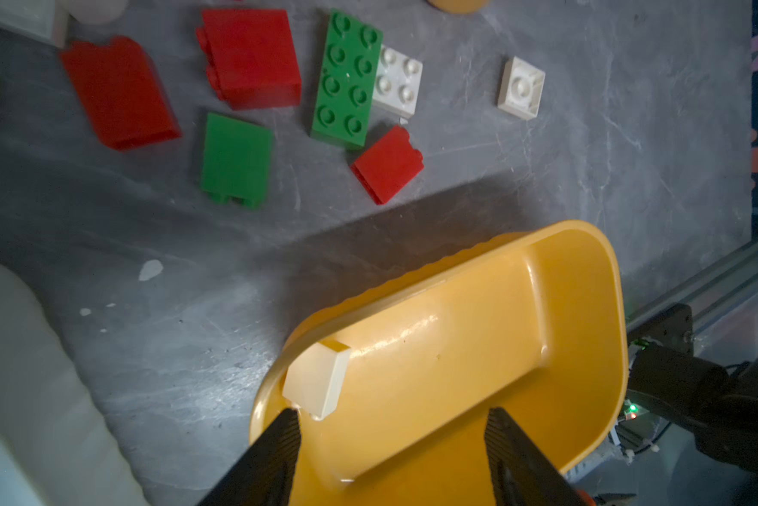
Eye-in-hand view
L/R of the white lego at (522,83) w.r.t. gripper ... right
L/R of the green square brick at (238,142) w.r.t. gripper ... left
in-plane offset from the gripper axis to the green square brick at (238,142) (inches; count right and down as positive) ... [-3.3, -2.8]
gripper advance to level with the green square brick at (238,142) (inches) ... 4.1
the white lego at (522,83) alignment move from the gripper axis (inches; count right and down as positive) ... [3.8, -4.0]
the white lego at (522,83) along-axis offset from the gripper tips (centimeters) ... 18.6
